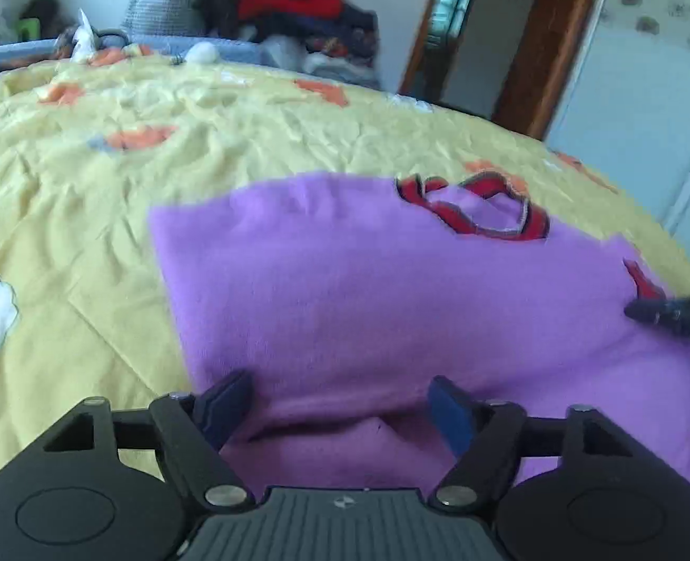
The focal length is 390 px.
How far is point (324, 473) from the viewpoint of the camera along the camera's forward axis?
12.7 cm

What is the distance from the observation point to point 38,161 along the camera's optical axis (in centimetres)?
23.5

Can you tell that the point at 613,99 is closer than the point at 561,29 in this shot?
Yes

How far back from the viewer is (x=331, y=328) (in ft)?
0.577

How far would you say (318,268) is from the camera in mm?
207

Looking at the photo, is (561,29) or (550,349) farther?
(561,29)

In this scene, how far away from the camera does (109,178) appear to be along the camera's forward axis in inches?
9.59

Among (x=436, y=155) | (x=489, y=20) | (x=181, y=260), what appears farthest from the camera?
(x=489, y=20)

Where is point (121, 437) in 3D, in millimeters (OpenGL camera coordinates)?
(-57, -39, -82)

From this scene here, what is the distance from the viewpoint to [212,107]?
39.6 centimetres

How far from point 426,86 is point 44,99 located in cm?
422.7

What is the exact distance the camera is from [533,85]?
6.691 ft

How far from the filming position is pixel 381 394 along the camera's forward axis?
159 millimetres

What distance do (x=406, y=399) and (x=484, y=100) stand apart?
4.280 m

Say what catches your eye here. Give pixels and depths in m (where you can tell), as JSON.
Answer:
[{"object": "small purple sweater", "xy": [358, 289], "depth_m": 0.202}, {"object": "yellow bedspread", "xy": [58, 199], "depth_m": 0.210}, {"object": "white wardrobe", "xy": [664, 94]}]

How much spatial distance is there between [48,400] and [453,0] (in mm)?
4472

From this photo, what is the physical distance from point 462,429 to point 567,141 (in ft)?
5.243

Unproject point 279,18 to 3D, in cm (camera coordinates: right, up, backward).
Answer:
(-32.1, 129.6, -161.0)
